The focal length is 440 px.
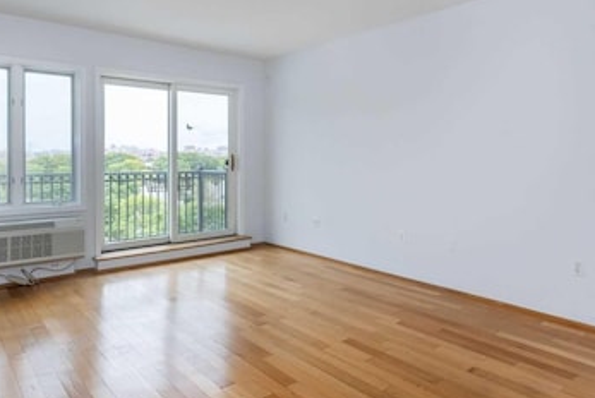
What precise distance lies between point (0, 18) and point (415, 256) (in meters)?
4.68

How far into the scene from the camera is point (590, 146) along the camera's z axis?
298 cm

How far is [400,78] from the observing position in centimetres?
431

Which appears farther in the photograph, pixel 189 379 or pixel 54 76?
pixel 54 76

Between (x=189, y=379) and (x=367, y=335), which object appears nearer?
(x=189, y=379)

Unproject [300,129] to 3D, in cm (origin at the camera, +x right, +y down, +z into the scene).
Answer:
(7, -94, 570)

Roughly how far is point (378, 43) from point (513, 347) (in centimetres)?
317

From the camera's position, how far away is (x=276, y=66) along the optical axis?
6.02 m

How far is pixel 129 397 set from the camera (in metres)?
2.46

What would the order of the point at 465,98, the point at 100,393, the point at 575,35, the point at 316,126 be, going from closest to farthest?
the point at 100,393 → the point at 575,35 → the point at 465,98 → the point at 316,126

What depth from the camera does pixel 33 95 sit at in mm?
4680

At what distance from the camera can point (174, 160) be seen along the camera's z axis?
5618 millimetres

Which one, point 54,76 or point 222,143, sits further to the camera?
point 222,143

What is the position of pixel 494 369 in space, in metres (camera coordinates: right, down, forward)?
(1.17, 0.99, 2.59)

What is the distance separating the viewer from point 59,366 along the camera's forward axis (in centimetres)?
284

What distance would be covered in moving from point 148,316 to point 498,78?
11.3 feet

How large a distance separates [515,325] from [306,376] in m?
1.70

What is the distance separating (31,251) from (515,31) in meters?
4.87

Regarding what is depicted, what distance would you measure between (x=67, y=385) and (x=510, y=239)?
3.20 m

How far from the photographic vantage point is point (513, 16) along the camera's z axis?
3.33 meters

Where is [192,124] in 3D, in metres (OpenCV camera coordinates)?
(-1.33, -1.01, 5.79)

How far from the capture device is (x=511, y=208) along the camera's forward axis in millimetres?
3485

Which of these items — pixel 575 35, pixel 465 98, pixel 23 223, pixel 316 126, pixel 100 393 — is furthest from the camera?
pixel 316 126
